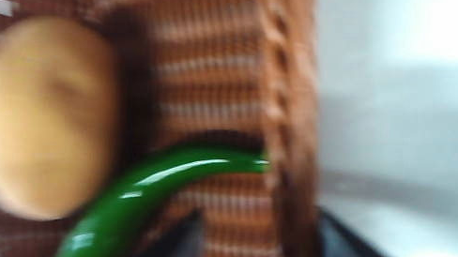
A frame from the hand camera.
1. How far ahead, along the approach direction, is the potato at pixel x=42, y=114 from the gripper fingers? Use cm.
4.7
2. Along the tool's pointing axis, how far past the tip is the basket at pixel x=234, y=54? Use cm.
7.7
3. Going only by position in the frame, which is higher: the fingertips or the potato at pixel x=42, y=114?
The potato at pixel x=42, y=114
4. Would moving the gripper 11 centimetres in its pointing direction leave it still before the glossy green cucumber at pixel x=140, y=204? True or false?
False
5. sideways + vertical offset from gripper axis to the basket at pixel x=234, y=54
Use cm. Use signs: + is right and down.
[-1.1, -3.8]
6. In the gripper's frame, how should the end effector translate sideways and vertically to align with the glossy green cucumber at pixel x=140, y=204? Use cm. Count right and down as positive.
[-5.4, 2.6]
